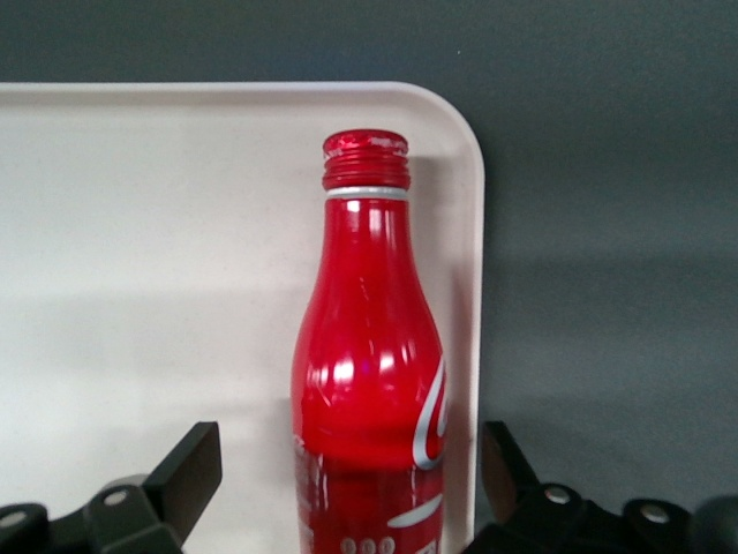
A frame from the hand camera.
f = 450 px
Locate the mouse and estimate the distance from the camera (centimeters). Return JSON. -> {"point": null, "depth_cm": null}
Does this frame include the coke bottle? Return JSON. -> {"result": true}
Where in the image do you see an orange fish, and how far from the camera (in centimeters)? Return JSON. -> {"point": null, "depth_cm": null}
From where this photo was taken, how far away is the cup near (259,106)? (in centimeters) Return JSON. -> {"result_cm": null}
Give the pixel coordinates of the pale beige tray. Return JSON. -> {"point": [151, 230]}
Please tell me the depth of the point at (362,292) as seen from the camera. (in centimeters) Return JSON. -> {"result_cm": 13.7}
